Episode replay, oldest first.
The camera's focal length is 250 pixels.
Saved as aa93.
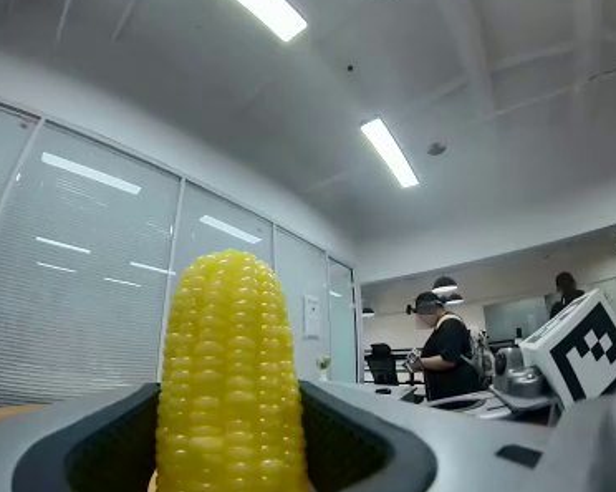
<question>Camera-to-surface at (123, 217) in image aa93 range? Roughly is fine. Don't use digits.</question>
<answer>One hundred twenty-six centimetres.</answer>
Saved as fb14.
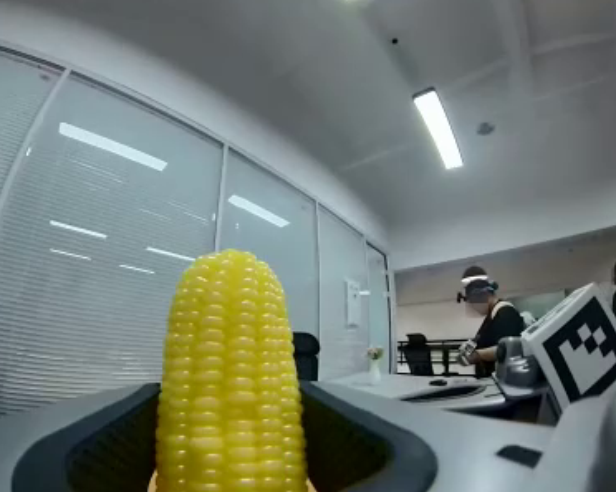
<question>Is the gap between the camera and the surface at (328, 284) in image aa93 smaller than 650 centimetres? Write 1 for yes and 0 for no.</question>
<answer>1</answer>
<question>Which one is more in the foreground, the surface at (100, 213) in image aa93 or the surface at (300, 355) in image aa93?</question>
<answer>The surface at (100, 213) in image aa93.</answer>
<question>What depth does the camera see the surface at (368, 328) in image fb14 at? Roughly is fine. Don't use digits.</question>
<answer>Two hundred ninety-eight centimetres.</answer>
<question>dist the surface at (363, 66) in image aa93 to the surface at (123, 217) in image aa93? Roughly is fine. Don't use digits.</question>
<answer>Two hundred sixty-eight centimetres.</answer>
